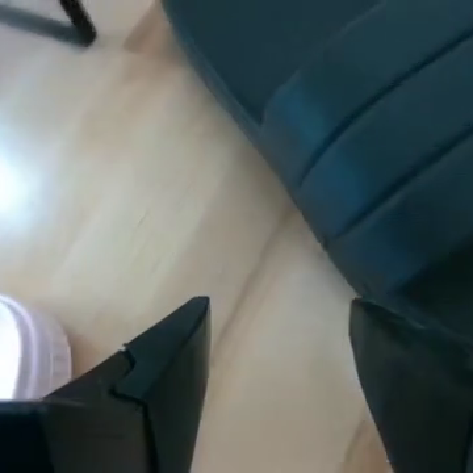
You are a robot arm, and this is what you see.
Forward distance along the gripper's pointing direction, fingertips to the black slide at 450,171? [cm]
Looks like 2.1 cm.
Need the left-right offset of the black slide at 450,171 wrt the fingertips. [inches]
For the black slide at 450,171: 1.9 in to the right.
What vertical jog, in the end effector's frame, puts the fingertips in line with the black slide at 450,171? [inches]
In the tool frame, the vertical correction needed to align with the black slide at 450,171 is 1.3 in up.
